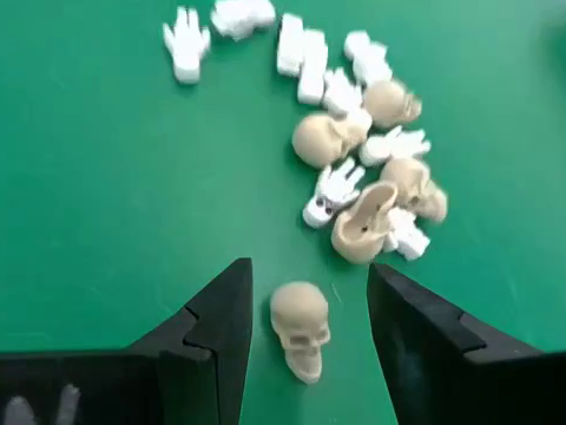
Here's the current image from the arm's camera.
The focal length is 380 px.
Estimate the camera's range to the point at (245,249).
Looks like 14.8 cm.

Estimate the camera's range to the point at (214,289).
Looks like 8.3 cm.

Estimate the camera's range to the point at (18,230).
Looks like 13.1 cm.

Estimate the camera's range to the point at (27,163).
Looks like 14.2 cm.

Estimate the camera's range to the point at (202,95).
Looks like 17.0 cm.

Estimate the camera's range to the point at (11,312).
Looks like 12.1 cm.

